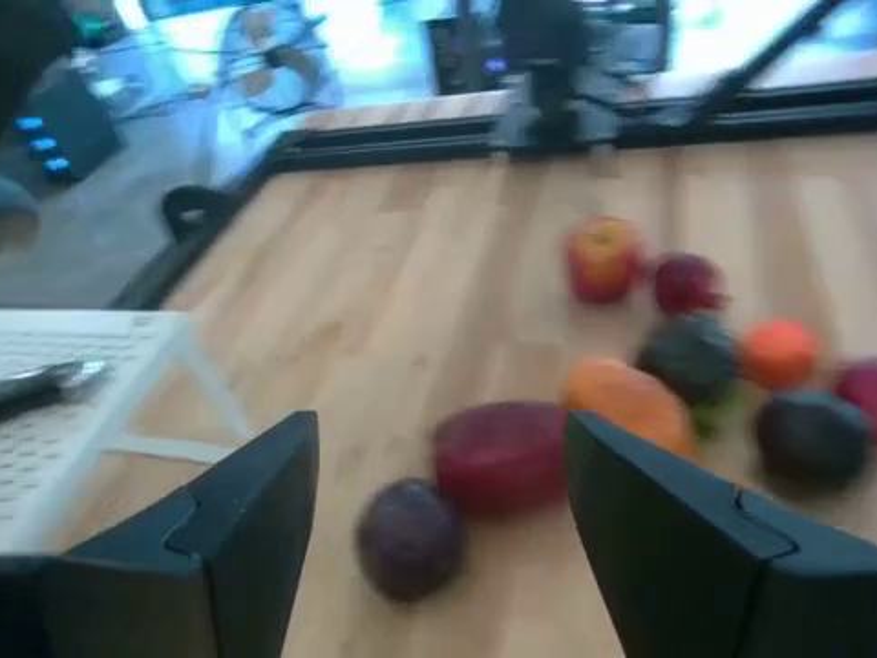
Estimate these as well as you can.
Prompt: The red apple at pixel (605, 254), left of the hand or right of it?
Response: Right.

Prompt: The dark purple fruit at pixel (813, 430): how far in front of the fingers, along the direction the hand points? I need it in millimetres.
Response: About 168 millimetres.

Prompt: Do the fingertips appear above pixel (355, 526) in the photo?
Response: Yes.

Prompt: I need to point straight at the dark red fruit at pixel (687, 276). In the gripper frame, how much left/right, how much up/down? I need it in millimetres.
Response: 193 millimetres right, then 48 millimetres down.

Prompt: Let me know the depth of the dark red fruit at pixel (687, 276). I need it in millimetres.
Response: About 415 millimetres.

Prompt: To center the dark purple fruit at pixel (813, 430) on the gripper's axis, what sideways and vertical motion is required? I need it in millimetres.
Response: 202 millimetres right, then 92 millimetres down.

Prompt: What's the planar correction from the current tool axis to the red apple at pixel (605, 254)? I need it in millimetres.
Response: 143 millimetres right, then 38 millimetres down.

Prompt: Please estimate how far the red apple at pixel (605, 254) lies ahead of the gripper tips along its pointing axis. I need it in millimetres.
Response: About 334 millimetres.

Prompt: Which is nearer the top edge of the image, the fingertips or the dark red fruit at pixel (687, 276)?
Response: The dark red fruit at pixel (687, 276).

